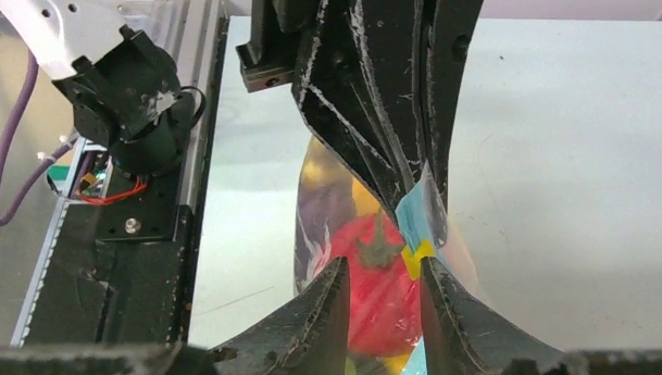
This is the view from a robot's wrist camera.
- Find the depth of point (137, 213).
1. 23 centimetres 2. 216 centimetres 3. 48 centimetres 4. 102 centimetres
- 3.
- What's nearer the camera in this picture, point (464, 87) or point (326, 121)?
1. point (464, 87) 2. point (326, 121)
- 2.
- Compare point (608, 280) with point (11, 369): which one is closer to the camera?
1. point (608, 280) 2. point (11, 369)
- 2.
